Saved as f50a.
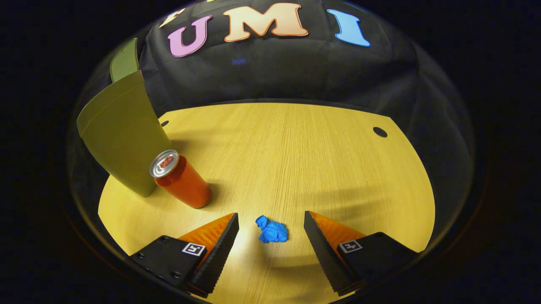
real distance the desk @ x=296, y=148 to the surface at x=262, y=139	7.3 cm
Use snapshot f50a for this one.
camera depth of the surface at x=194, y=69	47.4 cm
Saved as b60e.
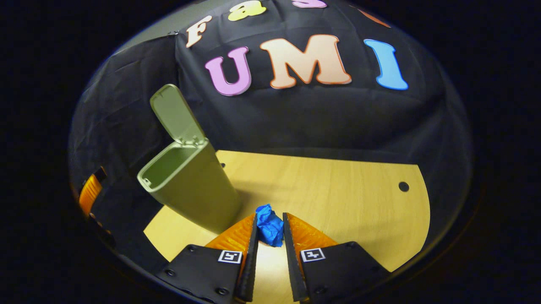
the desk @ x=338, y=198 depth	37.9 cm
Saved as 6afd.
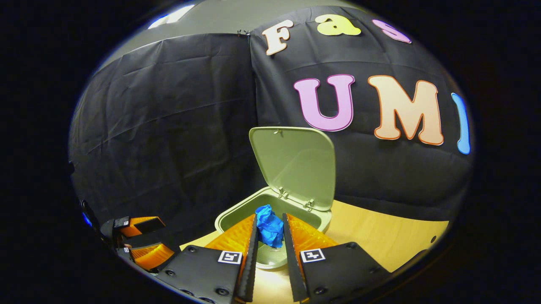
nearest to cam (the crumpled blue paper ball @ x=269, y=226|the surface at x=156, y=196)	the crumpled blue paper ball @ x=269, y=226
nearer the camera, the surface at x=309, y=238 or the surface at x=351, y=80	the surface at x=309, y=238
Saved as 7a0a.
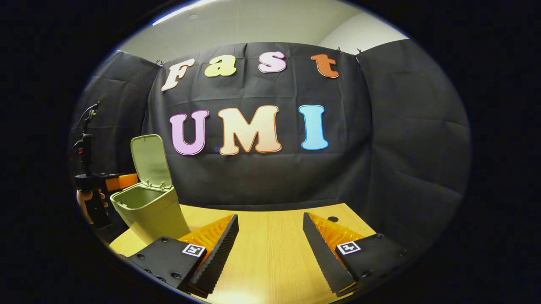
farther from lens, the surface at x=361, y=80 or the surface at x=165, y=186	the surface at x=361, y=80
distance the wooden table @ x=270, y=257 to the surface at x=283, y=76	108.2 cm
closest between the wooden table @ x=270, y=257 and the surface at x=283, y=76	the wooden table @ x=270, y=257
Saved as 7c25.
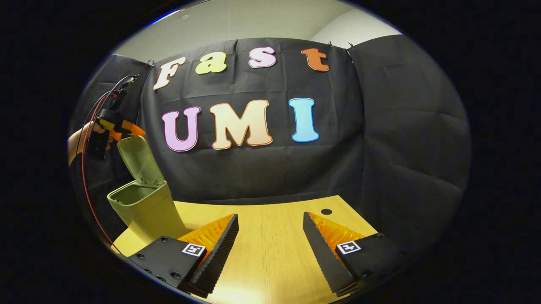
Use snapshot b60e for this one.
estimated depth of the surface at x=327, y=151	68.6 cm
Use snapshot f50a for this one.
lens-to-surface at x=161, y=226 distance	16.2 cm
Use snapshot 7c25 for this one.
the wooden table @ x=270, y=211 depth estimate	69.7 cm
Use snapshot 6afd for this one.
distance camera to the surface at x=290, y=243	8.4 cm
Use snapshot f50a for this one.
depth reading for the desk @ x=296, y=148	26.1 cm
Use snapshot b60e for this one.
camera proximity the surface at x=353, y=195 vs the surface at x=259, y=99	the surface at x=353, y=195
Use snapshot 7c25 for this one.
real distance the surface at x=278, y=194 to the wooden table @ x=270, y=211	20.1 cm
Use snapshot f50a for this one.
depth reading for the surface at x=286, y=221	17.4 cm
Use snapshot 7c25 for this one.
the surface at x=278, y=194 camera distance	88.0 cm
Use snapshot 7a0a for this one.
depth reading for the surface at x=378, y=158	75.7 cm
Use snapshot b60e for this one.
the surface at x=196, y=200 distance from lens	24.3 cm
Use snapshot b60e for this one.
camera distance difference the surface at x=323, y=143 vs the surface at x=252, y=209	25.0 cm
